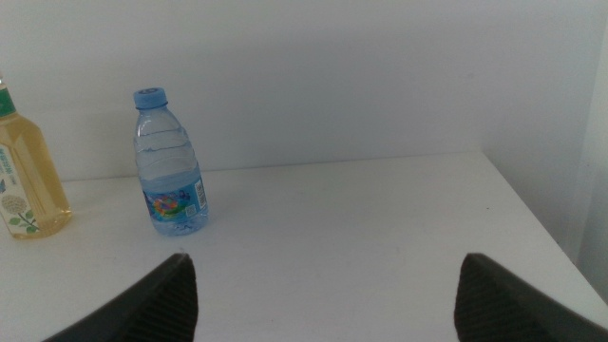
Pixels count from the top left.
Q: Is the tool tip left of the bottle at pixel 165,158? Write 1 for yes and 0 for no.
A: 0
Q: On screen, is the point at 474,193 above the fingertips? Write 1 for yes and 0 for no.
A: 1.
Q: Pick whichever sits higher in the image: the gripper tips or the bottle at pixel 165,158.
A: The bottle at pixel 165,158 is higher in the image.
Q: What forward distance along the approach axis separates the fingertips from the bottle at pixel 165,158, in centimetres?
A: 34.6 centimetres more.
